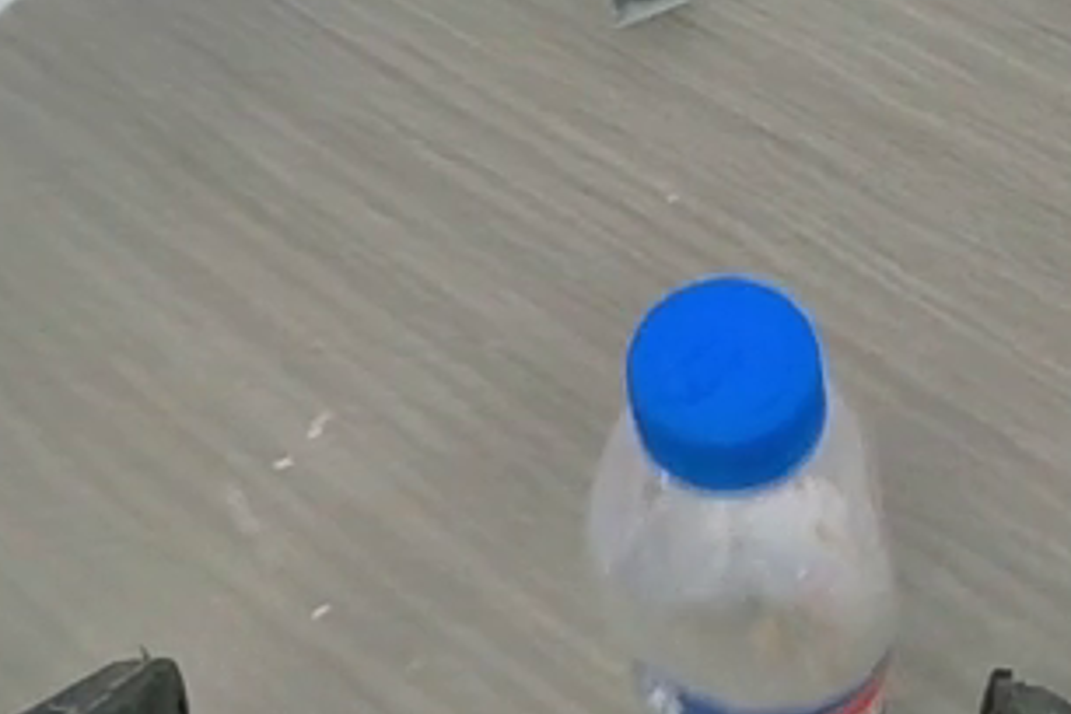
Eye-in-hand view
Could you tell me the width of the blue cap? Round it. 0.03 m.
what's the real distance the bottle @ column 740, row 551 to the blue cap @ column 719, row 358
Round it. 0.04 m.
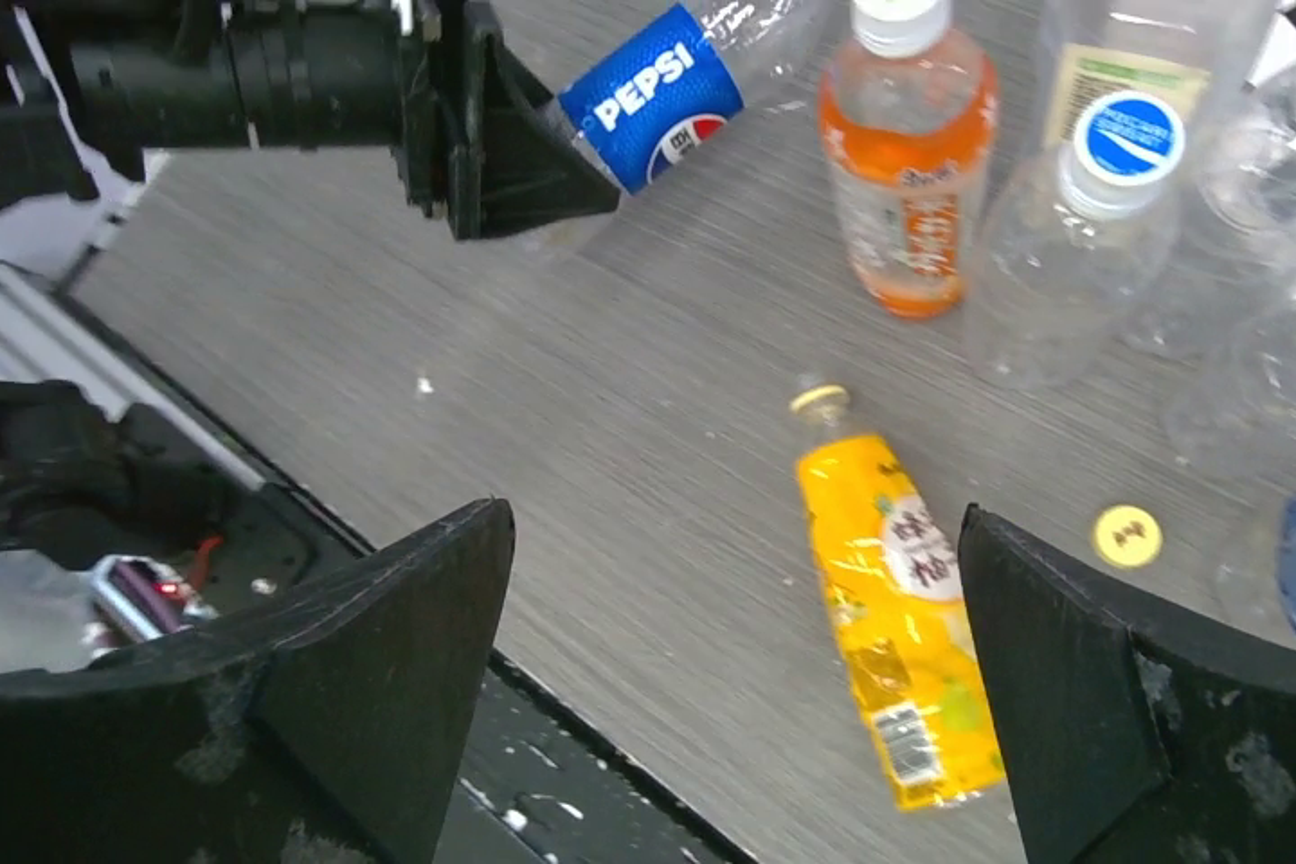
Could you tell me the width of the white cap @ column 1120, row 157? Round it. 0.03 m.
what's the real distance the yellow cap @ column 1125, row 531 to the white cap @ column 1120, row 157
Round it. 0.22 m.
